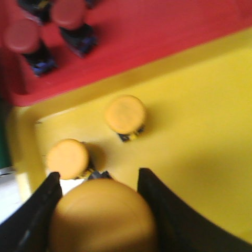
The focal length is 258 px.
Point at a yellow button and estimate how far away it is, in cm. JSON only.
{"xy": [103, 215], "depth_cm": 8.6}
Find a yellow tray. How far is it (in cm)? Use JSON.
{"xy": [203, 137], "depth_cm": 30.1}
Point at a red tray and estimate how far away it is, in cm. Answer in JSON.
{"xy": [152, 37], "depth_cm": 33.5}
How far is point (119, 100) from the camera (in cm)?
24.7
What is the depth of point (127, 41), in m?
0.337
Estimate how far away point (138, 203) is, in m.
0.088
